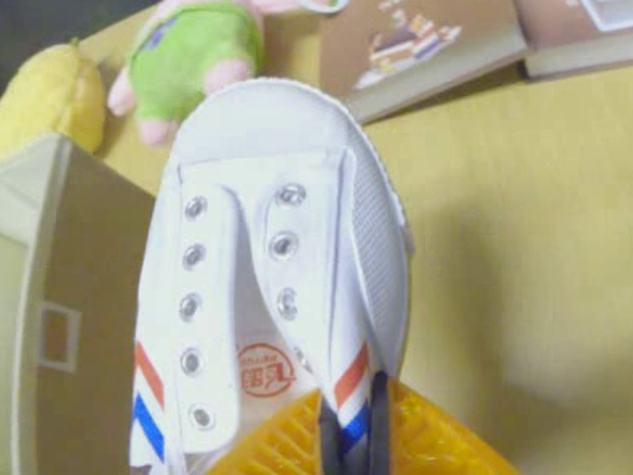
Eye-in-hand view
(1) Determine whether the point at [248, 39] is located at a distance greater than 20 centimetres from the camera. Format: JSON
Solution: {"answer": true}
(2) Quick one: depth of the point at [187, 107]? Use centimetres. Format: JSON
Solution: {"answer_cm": 43.4}
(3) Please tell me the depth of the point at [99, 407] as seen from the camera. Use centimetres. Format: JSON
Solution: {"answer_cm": 26.7}
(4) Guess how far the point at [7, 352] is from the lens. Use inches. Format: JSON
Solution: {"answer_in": 15.7}
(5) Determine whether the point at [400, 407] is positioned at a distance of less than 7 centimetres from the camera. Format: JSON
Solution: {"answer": false}
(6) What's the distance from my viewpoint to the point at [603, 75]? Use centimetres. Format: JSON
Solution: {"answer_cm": 32.9}
